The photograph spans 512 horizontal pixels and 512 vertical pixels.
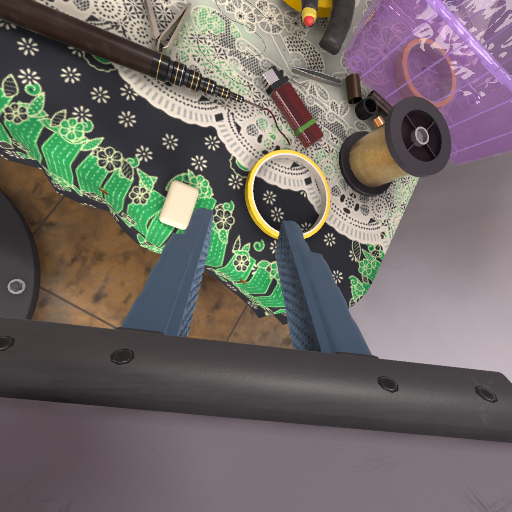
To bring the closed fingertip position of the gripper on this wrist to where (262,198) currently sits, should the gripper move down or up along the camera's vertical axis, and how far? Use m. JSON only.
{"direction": "up", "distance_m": 0.039}

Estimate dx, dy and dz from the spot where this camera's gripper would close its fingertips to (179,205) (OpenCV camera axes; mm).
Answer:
(-56, -27, 65)

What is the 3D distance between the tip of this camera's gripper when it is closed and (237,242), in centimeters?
9.0

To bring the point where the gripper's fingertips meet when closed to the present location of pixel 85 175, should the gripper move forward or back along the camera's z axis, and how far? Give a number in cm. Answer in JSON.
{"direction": "forward", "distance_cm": 5.1}

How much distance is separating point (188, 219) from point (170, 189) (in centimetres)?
2.8

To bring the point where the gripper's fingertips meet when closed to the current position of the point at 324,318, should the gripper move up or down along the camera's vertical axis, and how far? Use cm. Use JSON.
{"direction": "down", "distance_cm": 3.6}

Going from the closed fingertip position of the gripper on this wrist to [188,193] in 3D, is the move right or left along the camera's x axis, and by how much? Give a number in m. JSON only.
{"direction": "left", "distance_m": 0.049}

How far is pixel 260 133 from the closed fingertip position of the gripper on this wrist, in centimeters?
14.9

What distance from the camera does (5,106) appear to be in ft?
0.794

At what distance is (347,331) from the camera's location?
109mm

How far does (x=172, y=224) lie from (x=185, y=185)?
35 millimetres

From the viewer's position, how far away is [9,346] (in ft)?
0.219

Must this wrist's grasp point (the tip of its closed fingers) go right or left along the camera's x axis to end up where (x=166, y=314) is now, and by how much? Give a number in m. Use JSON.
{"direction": "left", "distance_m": 0.020}

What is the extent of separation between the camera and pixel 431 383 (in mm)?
78

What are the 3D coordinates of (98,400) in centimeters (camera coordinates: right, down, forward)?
(-2.9, 2.6, 6.0)

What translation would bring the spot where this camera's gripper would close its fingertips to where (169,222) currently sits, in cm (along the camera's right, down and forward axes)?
(-6.4, -1.3, 6.2)

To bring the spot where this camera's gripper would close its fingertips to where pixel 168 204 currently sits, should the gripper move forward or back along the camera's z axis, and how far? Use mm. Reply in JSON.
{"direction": "forward", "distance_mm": 62}

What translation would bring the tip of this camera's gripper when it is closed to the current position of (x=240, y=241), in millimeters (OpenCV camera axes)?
(-7, 2, 91)

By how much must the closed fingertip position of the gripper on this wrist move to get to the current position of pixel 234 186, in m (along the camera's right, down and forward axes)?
(-0.013, -0.049, 0.094)

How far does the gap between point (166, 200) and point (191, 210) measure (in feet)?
0.070
